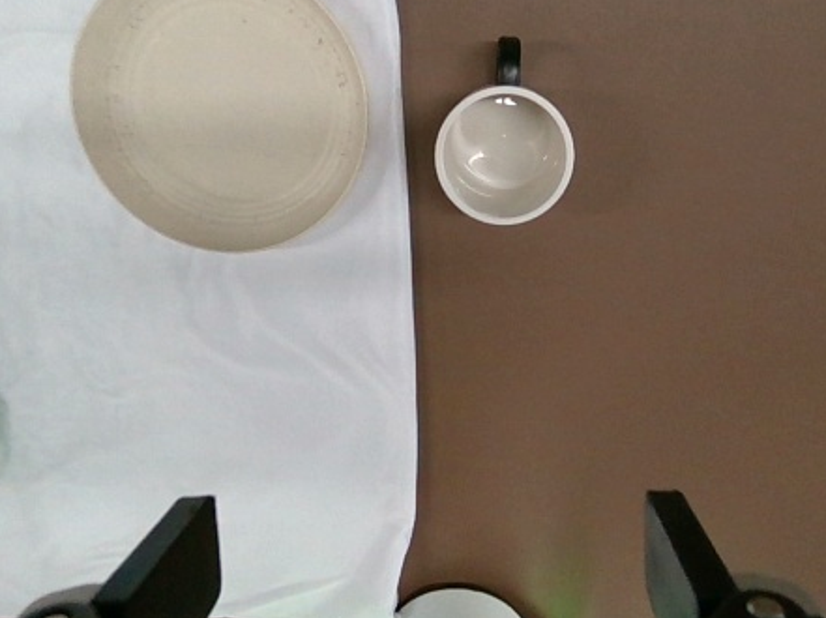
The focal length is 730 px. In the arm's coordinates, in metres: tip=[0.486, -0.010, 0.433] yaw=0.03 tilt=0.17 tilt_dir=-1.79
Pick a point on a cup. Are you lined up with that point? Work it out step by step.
Cup: at (506, 147)
Spot straight below the gripper: (484, 166)
Offset right in the picture ≈ 0.017 m
Offset up in the picture ≈ 0.015 m
Picture right, in the arm's axes = (cos(yaw), sin(yaw)) = (cos(0.03), sin(0.03)) = (1.000, 0.030)
Picture up, in the arm's axes = (-sin(yaw), cos(yaw)) = (-0.030, 1.000)
Move = offset right × picture right + offset up × picture up = 0.017 × (1.000, 0.030) + 0.015 × (-0.030, 1.000) = (0.017, 0.016) m
Target = tip + move = (0.486, -0.010) + (0.017, 0.016) = (0.503, 0.006) m
Distance to move = √(0.017² + 0.016²) = 0.023 m
Lined up (within 0.02 m)? 0.023 ≥ 0.02, so no
